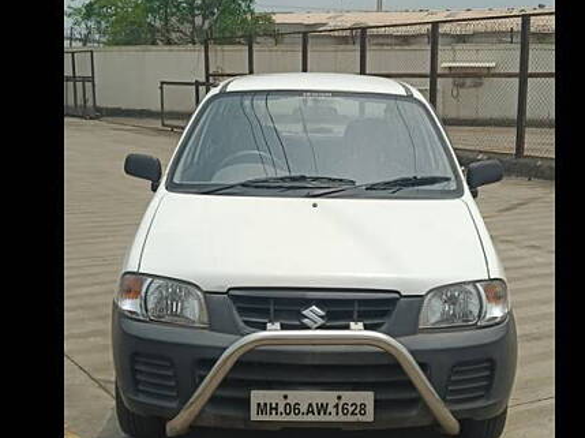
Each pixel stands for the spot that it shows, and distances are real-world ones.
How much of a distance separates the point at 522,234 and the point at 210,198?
19.4 feet

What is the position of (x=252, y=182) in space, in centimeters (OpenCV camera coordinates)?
(-20, -18, 420)

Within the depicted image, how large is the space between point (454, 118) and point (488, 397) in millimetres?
18590

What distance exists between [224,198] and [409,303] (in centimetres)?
114

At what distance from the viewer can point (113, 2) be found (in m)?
41.5

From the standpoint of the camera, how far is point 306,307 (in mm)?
3316

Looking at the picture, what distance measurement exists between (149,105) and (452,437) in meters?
26.4

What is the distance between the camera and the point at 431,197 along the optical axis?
412 cm

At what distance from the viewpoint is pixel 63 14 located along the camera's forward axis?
1534 mm

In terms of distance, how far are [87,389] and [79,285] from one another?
7.83ft

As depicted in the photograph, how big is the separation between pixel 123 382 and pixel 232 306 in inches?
23.9

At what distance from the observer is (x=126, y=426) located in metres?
3.83

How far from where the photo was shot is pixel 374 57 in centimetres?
2320

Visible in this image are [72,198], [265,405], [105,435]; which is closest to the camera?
[265,405]

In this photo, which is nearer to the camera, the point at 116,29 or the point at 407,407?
the point at 407,407

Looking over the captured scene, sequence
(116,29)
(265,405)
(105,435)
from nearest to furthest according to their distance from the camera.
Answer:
1. (265,405)
2. (105,435)
3. (116,29)

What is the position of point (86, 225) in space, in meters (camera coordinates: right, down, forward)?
(-2.35, 0.08, 9.70)

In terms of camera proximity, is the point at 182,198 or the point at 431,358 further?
the point at 182,198

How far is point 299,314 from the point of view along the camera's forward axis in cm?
332

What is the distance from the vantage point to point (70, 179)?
46.6 feet

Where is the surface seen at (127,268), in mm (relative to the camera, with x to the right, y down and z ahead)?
(-703, 209, 3610)

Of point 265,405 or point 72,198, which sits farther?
point 72,198

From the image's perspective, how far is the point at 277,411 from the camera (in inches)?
130
